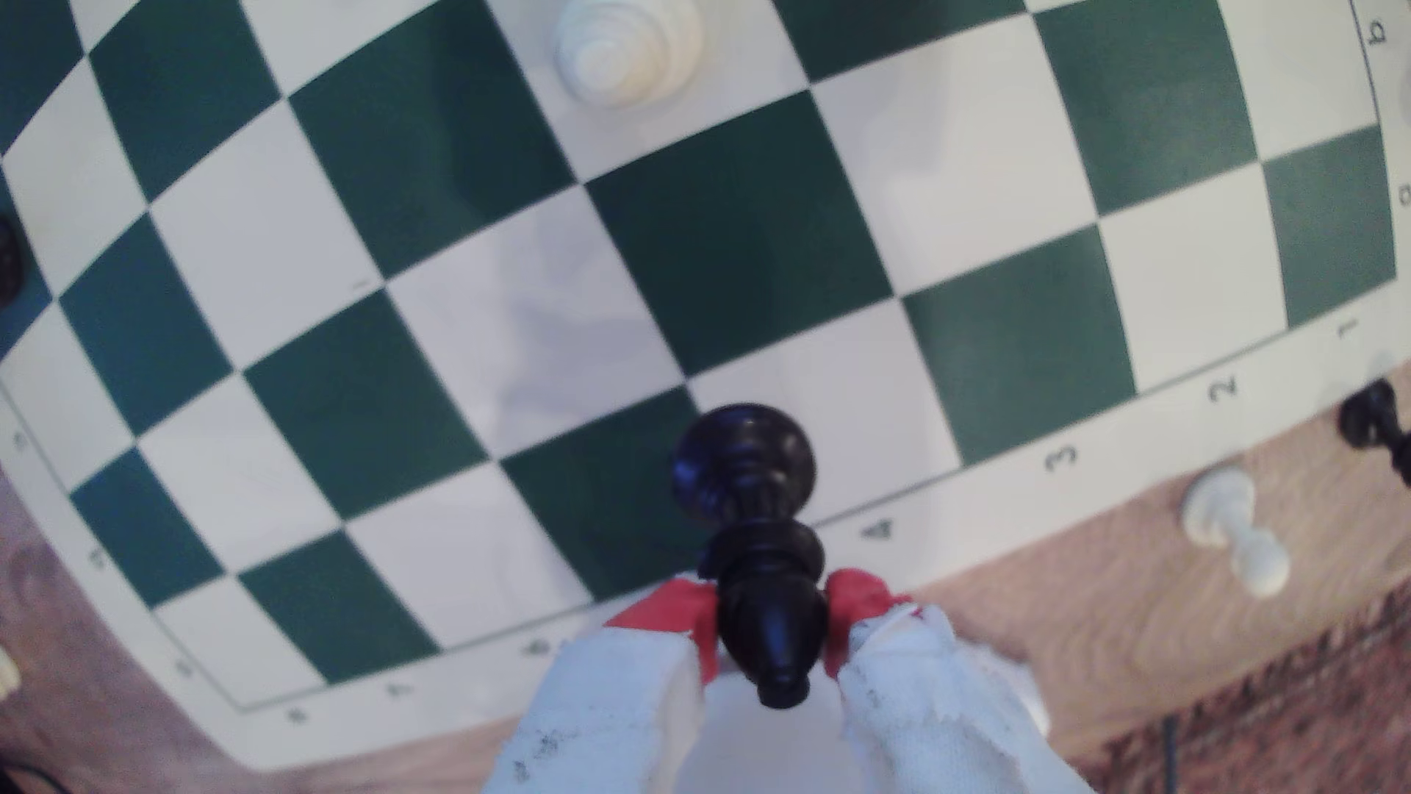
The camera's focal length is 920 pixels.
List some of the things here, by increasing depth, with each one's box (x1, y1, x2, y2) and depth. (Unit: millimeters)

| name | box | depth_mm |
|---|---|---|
| green white chessboard | [0, 0, 1411, 768] | 144 |
| black chess piece | [1338, 379, 1411, 487] | 152 |
| white chess piece | [1182, 466, 1290, 598] | 162 |

